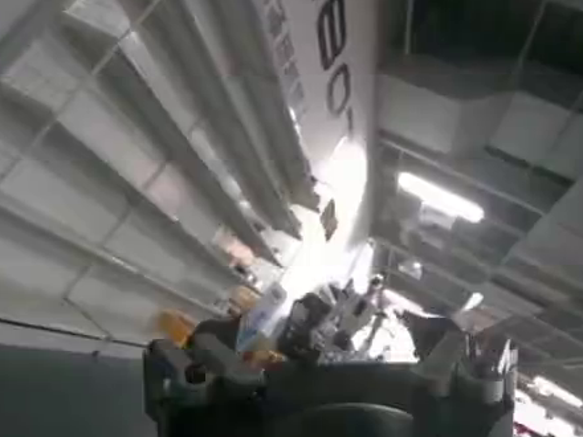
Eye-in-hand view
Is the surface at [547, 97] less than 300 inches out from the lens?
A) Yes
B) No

A)

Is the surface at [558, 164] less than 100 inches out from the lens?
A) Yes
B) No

B)

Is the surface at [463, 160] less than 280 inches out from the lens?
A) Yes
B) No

A)

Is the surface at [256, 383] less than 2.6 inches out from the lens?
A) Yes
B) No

B)

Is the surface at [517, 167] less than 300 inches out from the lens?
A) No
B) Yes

B)

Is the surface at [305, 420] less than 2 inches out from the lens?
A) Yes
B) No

B)

